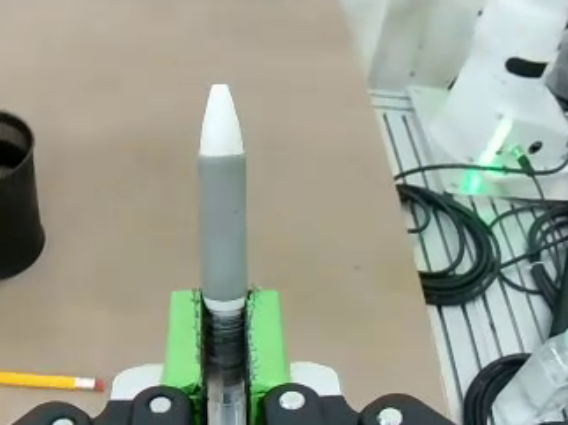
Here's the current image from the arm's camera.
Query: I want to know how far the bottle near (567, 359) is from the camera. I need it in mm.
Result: 510 mm
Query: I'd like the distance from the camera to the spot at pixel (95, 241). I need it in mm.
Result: 477 mm
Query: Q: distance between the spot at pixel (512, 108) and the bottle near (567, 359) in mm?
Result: 379 mm
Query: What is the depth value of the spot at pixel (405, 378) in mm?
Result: 443 mm
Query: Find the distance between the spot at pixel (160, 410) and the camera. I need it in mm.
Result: 104 mm
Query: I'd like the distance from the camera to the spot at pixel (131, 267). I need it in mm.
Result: 466 mm
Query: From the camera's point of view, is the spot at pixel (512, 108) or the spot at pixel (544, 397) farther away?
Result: the spot at pixel (512, 108)
